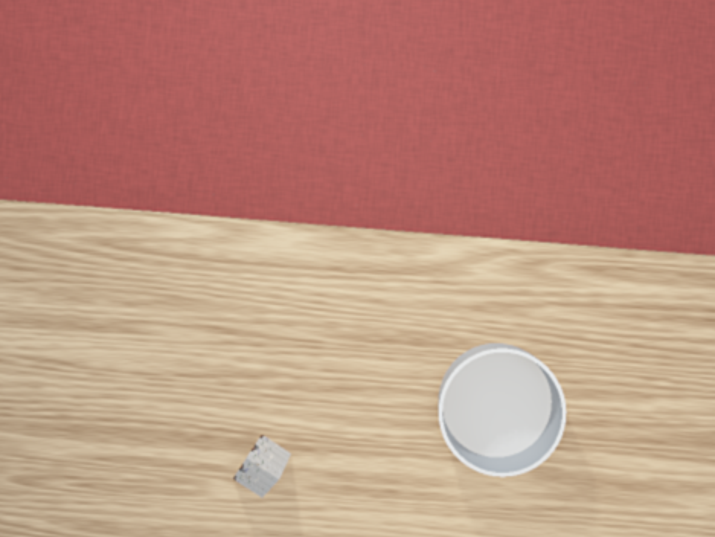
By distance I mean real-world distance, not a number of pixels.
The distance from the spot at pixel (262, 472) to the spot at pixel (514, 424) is 30.2 cm.
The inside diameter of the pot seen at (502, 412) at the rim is 13.6 cm.
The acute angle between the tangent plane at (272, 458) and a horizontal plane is 90 deg.
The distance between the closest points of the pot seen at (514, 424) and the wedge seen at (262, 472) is 18.2 cm.
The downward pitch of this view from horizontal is 86 deg.
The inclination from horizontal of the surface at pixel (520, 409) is 0 deg.
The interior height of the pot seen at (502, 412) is 5.9 cm.
